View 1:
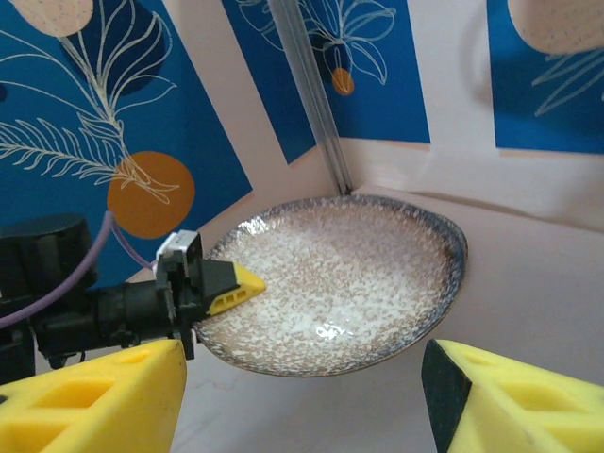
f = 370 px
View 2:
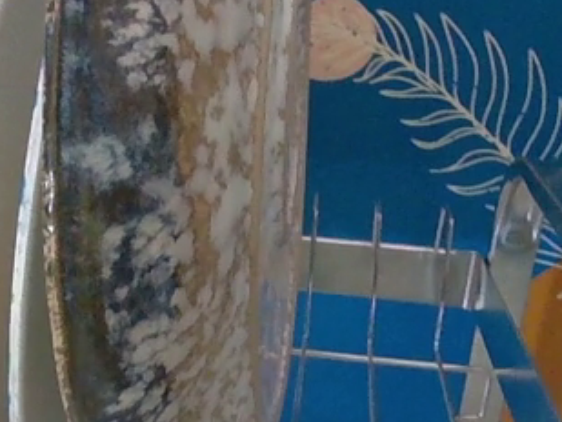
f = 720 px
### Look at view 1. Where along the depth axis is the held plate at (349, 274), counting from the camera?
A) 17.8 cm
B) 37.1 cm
B

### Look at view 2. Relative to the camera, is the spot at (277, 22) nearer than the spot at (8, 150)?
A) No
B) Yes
A

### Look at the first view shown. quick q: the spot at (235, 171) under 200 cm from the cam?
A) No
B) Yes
B

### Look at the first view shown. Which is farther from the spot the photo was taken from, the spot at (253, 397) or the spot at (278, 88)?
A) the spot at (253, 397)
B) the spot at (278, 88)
B

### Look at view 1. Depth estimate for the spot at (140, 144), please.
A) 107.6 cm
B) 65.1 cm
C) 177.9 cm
B

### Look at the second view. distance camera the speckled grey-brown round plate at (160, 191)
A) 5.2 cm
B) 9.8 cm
B

